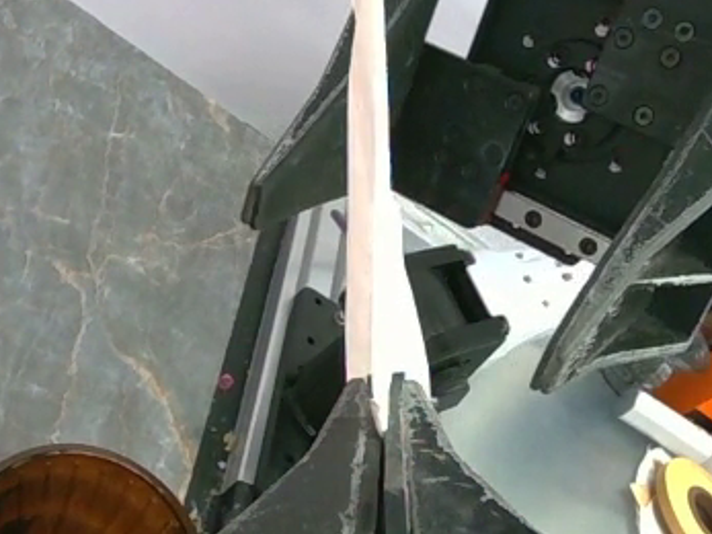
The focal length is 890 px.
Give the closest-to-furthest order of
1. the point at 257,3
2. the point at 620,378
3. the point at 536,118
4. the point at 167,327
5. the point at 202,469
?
the point at 536,118, the point at 202,469, the point at 167,327, the point at 257,3, the point at 620,378

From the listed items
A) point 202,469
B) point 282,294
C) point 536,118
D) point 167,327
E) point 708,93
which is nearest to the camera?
point 708,93

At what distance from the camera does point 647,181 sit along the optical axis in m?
0.270

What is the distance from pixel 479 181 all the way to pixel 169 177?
0.387 m

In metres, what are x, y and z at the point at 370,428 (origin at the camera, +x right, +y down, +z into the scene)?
(0.002, 0.021, 0.116)

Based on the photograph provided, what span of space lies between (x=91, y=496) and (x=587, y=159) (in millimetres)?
249

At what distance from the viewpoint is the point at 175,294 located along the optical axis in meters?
0.569

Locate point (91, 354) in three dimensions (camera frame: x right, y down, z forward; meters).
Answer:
(-0.148, 0.049, 0.503)

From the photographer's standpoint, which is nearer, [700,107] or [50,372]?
[700,107]

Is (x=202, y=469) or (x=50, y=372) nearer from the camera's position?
(x=50, y=372)

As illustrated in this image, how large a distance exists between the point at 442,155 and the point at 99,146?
37.5 centimetres

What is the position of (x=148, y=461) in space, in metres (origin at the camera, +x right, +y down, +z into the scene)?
(-0.112, 0.106, 0.485)

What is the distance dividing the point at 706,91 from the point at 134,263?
39.7cm

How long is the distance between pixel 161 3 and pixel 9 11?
13.7 centimetres

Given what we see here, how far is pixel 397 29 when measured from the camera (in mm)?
258

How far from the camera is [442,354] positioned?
18.54 inches

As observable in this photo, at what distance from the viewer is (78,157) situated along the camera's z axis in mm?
588

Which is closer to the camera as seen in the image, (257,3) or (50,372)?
(50,372)

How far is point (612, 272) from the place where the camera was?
0.690 ft

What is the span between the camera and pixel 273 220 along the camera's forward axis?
0.244 meters

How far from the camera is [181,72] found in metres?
0.768

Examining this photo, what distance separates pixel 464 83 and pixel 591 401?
60.4cm

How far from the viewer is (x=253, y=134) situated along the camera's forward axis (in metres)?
0.733
